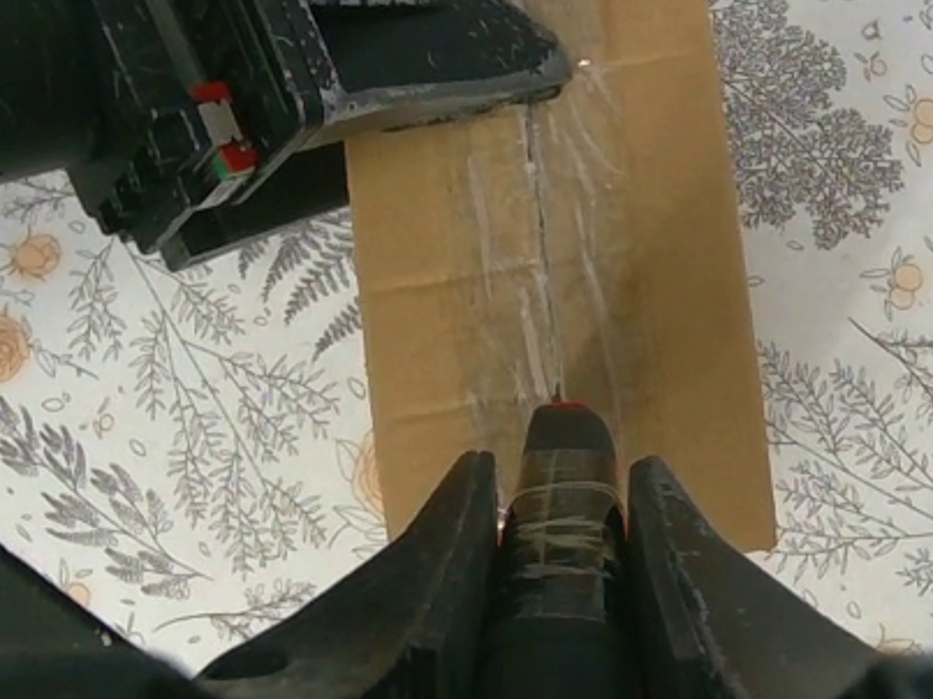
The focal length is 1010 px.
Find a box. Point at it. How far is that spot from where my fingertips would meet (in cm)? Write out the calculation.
Where the fingertips would meet: at (564, 479), depth ≈ 14.9 cm
Box: at (549, 241), depth ≈ 24.8 cm
Forward = object depth − fingertip depth = 24.8 − 14.9 = 9.9 cm
Right of the fingertips ≈ -0.4 cm
Down from the fingertips ≈ -4.6 cm
Total distance = √(forward² + right² + down²) = √(9.9² + (-0.4)² + (-4.6)²) = 10.9 cm
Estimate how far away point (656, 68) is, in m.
0.25
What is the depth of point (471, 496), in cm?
12.8
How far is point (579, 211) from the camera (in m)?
0.25
